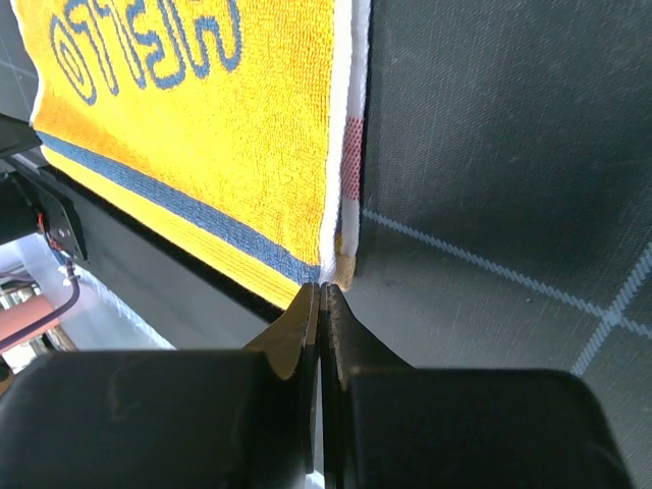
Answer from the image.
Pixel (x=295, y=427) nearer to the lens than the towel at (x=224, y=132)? yes
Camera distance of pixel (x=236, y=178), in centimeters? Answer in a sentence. Pixel (x=236, y=178) has a depth from the camera of 16.5 cm.
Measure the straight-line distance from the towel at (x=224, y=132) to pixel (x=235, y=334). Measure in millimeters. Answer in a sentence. The estimated distance from pixel (x=235, y=334) to the towel at (x=224, y=132) is 142 mm.
